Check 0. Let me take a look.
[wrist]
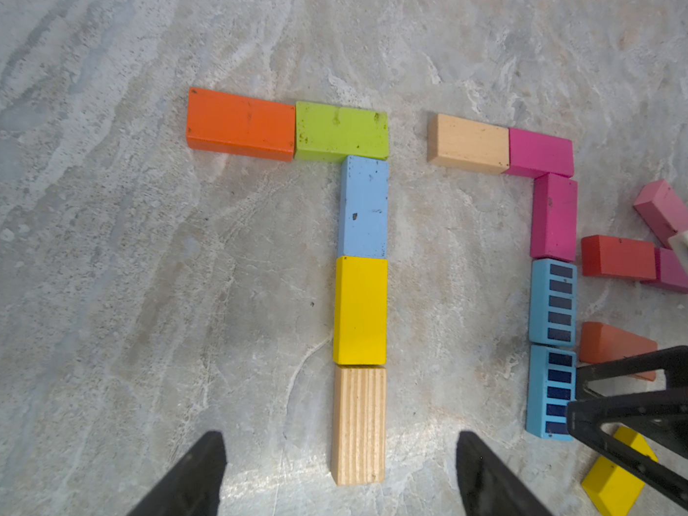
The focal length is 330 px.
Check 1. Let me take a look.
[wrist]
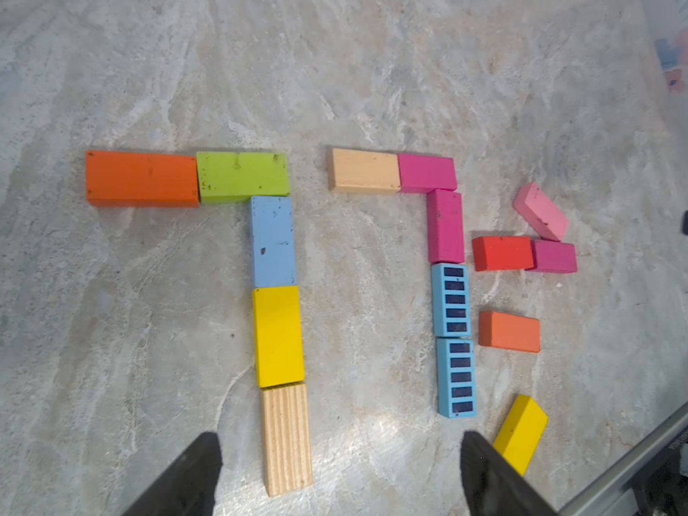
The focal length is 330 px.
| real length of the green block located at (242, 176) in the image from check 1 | 6.0 centimeters |
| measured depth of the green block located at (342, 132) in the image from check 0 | 20.8 centimeters |
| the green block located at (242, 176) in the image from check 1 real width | 3.2 centimeters |
